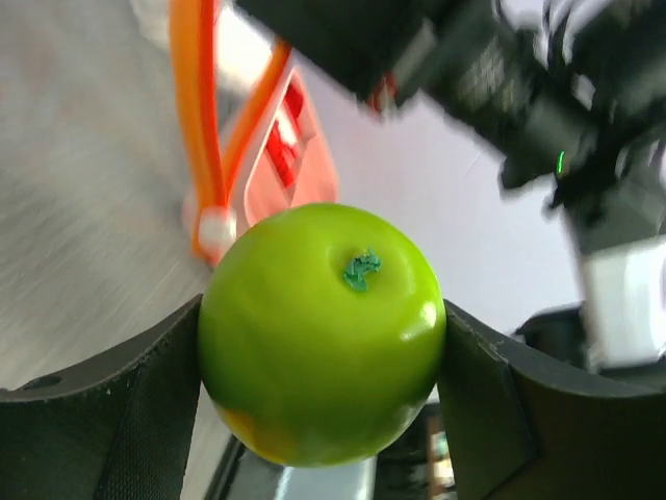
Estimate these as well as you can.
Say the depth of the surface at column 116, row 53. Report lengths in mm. 361
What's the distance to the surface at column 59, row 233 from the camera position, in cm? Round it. 29
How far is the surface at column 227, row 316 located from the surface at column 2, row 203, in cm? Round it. 24
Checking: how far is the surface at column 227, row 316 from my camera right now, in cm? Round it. 11
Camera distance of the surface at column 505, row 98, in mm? 217
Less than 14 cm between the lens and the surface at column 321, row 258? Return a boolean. true
